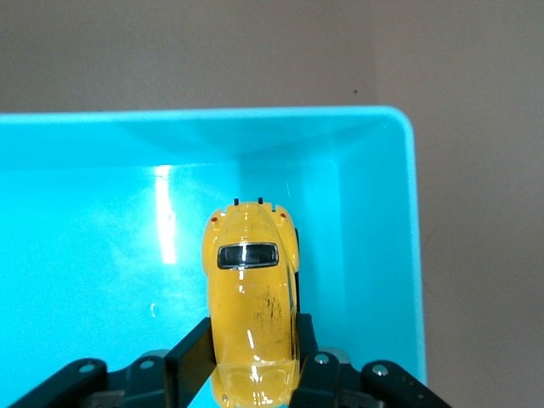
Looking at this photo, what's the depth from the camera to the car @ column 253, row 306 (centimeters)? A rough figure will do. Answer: 14 centimeters
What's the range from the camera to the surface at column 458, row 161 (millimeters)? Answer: 268 millimeters
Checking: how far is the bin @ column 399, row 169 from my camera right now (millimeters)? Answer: 182 millimeters
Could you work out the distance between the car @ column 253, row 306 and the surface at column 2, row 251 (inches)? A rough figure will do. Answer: 8 inches
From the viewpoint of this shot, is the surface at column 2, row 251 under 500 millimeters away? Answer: yep
